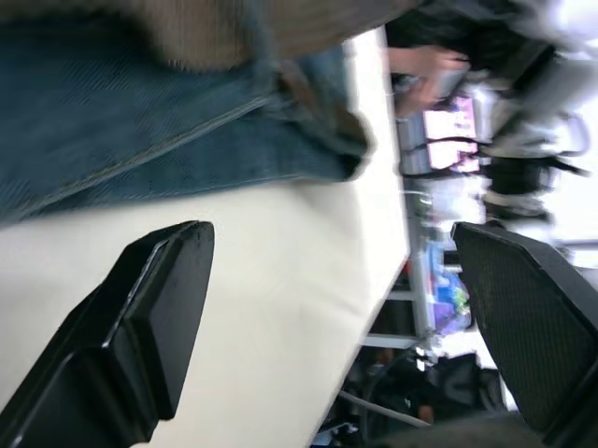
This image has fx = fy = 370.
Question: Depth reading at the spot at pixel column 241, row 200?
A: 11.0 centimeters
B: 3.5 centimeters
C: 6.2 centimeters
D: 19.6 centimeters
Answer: D

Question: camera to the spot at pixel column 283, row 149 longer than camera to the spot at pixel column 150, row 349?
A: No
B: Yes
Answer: B

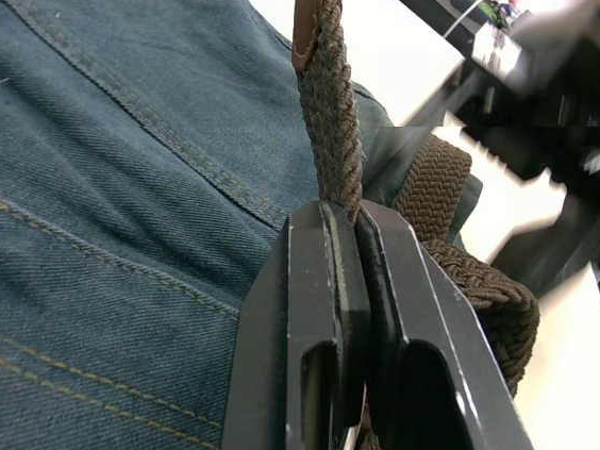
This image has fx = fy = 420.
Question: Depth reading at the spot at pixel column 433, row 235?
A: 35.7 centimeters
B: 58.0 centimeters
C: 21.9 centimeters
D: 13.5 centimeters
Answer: D

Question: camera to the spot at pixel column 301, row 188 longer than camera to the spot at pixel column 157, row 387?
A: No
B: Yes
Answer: B

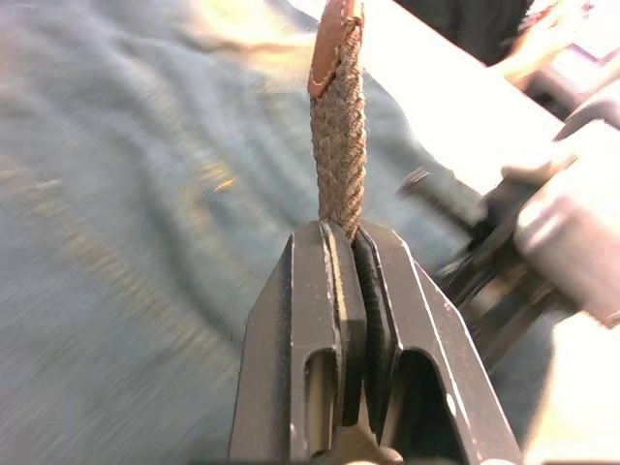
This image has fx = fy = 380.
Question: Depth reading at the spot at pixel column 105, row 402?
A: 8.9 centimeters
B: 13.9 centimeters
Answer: B

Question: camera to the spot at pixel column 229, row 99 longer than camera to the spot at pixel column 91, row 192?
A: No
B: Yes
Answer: B

